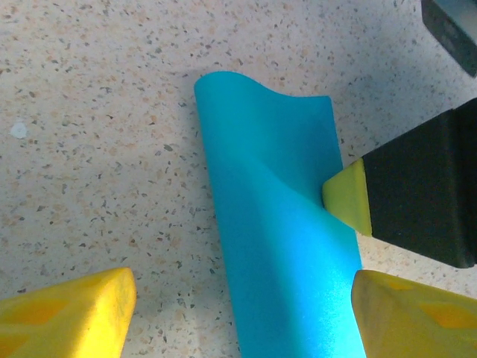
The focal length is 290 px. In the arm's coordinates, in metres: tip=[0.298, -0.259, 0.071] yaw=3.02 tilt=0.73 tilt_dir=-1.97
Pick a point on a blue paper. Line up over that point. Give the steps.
Blue paper: at (292, 255)
Going straight down, the gripper lands at: (215, 269)
Offset right in the image ≈ 0.039 m
Offset up in the image ≈ 0.008 m
Image right, in the arm's axes = (cos(yaw), sin(yaw)) = (cos(3.02), sin(3.02)) = (-0.993, 0.121)
Image up, in the arm's axes = (-sin(yaw), cos(yaw)) = (-0.121, -0.993)
Move = offset right · image right + offset up · image up = 0.039 · (-0.993, 0.121) + 0.008 · (-0.121, -0.993) = (-0.040, -0.003) m
Goal = tip + move = (0.298, -0.259) + (-0.040, -0.003) = (0.258, -0.262) m
Distance to move = √((-0.040)² + (-0.003)²) = 0.040 m
Lined up already (within 0.02 m)? 0.040 ≥ 0.02, so no
